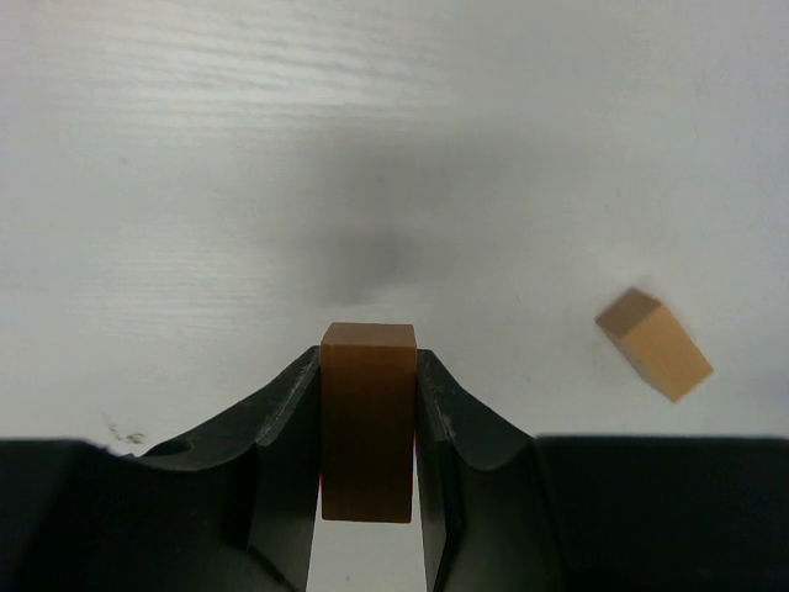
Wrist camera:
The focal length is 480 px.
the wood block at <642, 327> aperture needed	2.8 cm.
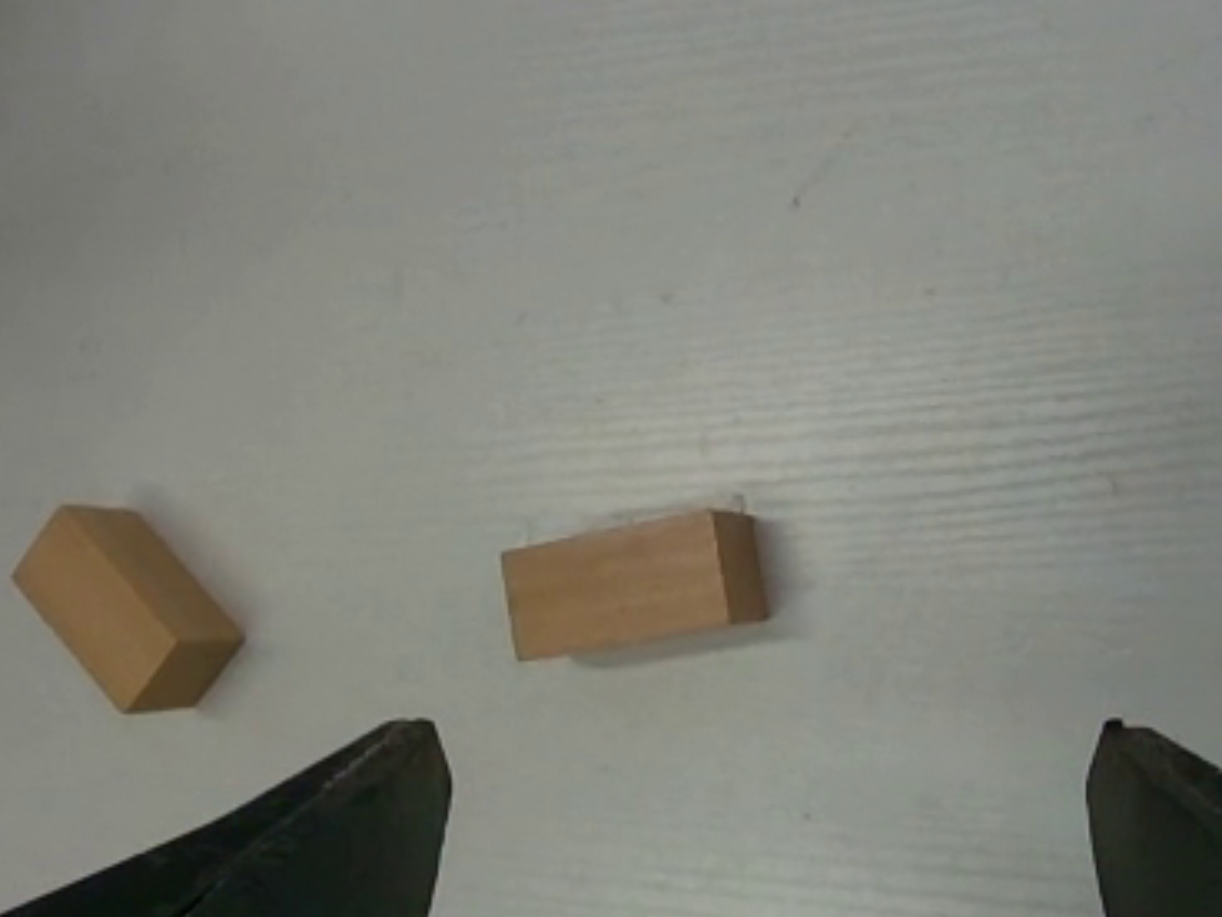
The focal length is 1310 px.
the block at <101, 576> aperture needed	3.3 cm.
